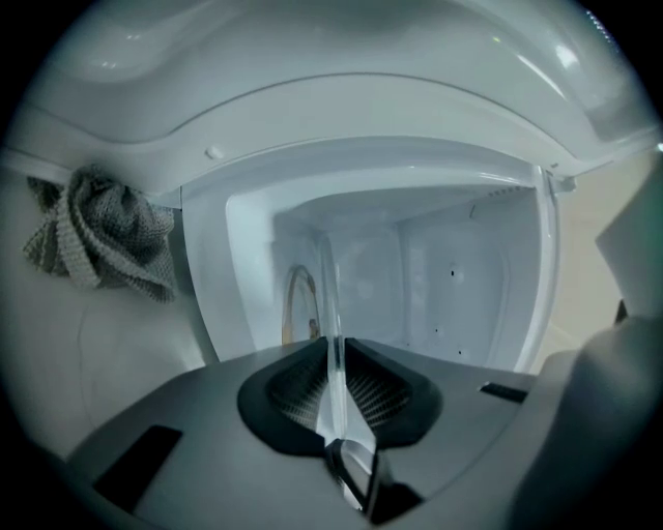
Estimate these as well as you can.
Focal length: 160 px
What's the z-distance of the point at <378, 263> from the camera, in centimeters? 27.8 cm or so.
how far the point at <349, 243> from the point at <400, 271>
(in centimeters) They're about 10.9 cm apart.
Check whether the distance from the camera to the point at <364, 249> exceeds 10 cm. yes
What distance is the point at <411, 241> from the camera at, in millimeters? About 254 mm.
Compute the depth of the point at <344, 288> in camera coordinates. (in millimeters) Close to 281 mm.
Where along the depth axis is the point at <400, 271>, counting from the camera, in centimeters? Close to 27.8 cm.
